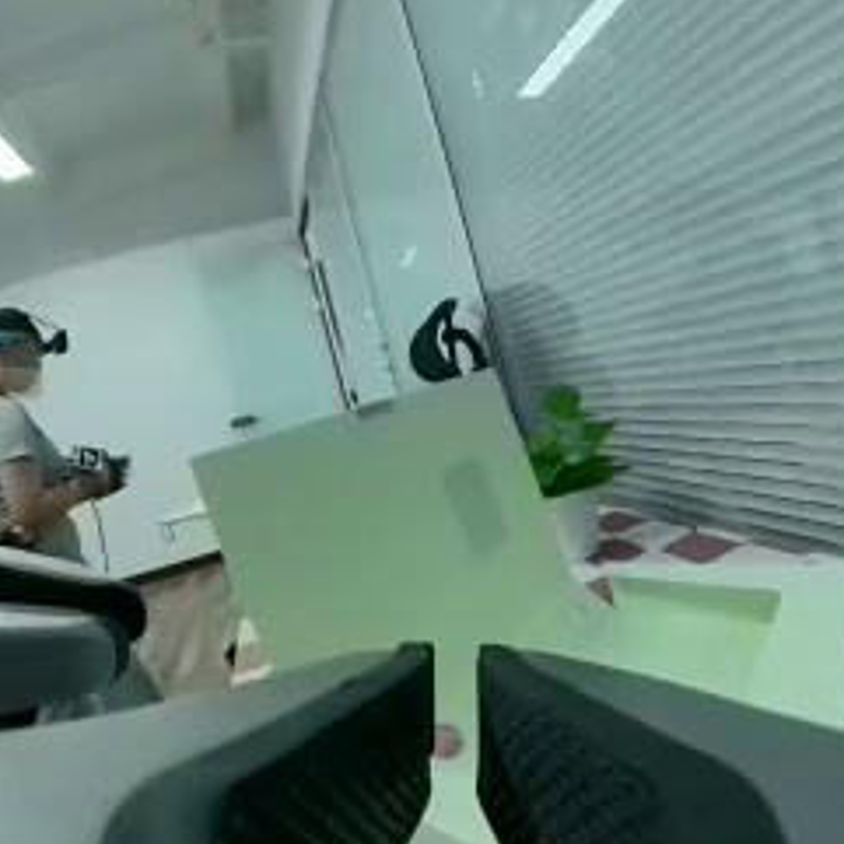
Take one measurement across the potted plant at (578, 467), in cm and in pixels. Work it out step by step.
Physical size: about 19.3 cm
Endpoints: (552, 388), (598, 525)
Apparent size = sqrt((598 - 552)^2 + (525 - 388)^2) = 145 px
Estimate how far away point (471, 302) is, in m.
1.196
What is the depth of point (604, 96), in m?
0.647
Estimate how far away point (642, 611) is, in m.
0.472
